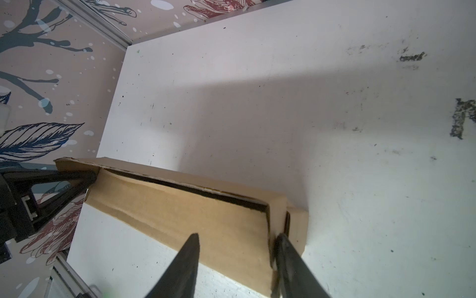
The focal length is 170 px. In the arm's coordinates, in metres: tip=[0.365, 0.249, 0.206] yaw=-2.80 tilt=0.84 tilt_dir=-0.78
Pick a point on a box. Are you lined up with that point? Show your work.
Box: at (171, 204)
Spot straight below the gripper: (291, 214)
Offset right in the picture ≈ -0.085 m
Offset up in the picture ≈ 0.017 m
Picture right, in the arm's axes = (cos(yaw), sin(yaw)) = (cos(-2.80), sin(-2.80)) = (-0.942, -0.335)
Picture up, in the arm's axes = (-sin(yaw), cos(yaw)) = (0.335, -0.942)
Move = offset right × picture right + offset up × picture up = -0.085 × (-0.942, -0.335) + 0.017 × (0.335, -0.942) = (0.086, 0.012) m
New position = tip + move = (0.365, 0.249) + (0.086, 0.012) = (0.451, 0.261) m
Length of the move = √(0.086² + 0.012²) = 0.087 m
Lined up (within 0.02 m)? 0.087 ≥ 0.02, so no
